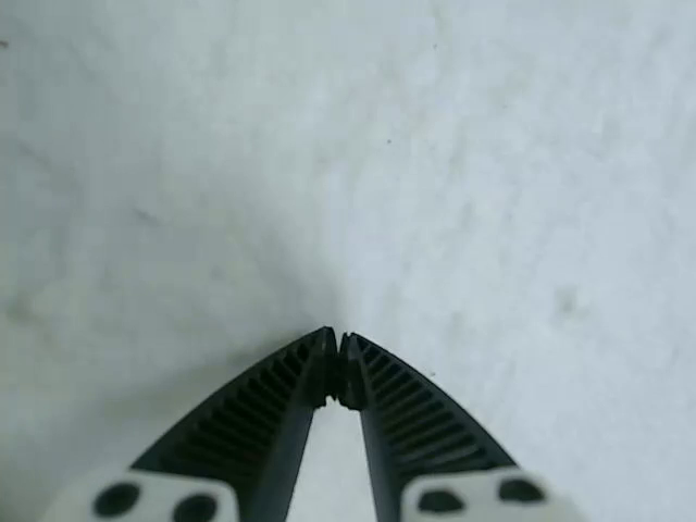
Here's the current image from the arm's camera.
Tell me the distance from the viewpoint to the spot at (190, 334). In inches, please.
4.8 inches
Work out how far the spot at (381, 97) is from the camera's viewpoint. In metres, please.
0.128 metres
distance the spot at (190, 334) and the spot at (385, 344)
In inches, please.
2.0 inches
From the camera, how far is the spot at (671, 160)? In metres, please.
0.148 metres
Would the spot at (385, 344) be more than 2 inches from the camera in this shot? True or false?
true
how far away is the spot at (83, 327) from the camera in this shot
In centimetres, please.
11.7 centimetres
